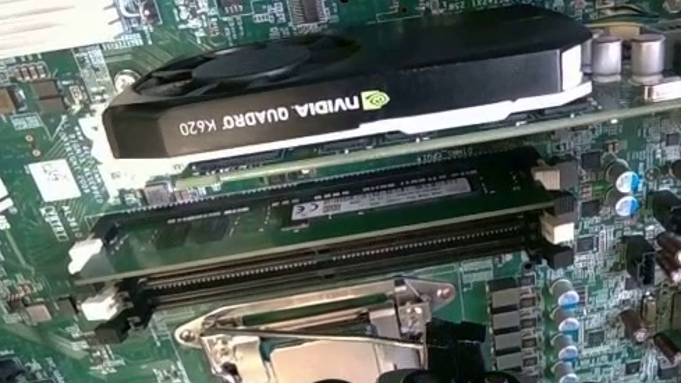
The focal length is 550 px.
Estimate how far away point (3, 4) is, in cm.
13.9
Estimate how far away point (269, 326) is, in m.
0.198
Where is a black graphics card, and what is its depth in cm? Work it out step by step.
Position in the image: (442, 71)
Endpoints: (103, 122), (581, 51)
Size in the image = sqrt((581 - 103)**2 + (122 - 51)**2) = 483 px
True size ~ 8.7 cm
Distance = focal length * true size / size in the image = 550 * 8.7 / 483 = 9.9 cm
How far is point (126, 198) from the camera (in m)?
0.176
